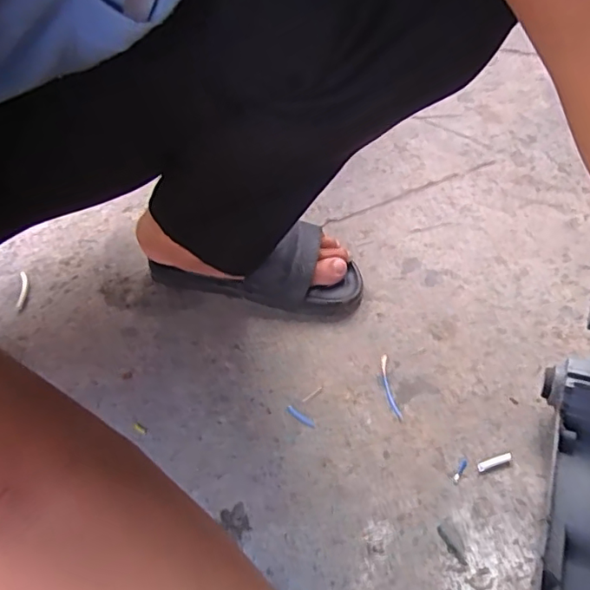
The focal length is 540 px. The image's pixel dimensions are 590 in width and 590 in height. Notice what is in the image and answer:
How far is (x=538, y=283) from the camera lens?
0.65 m

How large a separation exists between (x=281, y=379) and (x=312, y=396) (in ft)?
0.13

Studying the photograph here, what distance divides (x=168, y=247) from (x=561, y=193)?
540 mm

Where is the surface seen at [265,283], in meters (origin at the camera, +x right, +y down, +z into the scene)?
(-0.035, -0.014, 0.622)

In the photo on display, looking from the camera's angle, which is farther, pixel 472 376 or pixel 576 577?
pixel 472 376

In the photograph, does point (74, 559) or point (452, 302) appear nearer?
point (74, 559)

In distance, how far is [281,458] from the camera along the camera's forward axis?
522mm

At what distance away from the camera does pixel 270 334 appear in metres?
0.62

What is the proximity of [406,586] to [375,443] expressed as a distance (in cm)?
12.6

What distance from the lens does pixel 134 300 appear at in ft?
2.19

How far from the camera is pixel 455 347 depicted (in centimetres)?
59.4

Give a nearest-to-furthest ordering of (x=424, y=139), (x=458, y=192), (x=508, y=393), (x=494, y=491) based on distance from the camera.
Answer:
(x=494, y=491), (x=508, y=393), (x=458, y=192), (x=424, y=139)

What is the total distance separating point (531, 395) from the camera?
1.809ft

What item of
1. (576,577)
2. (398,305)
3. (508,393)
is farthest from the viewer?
(398,305)

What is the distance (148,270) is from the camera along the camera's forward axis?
27.22 inches

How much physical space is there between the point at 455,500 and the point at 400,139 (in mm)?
557

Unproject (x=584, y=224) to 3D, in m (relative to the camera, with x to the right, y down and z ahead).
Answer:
(0.380, -0.093, 0.709)

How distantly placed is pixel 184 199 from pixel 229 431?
23.2cm

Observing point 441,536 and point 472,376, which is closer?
point 441,536

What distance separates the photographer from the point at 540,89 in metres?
0.92

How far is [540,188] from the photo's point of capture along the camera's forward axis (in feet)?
2.49

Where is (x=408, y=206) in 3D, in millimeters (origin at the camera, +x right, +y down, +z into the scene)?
(156, -121, 741)

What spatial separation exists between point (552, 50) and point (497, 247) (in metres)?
0.48
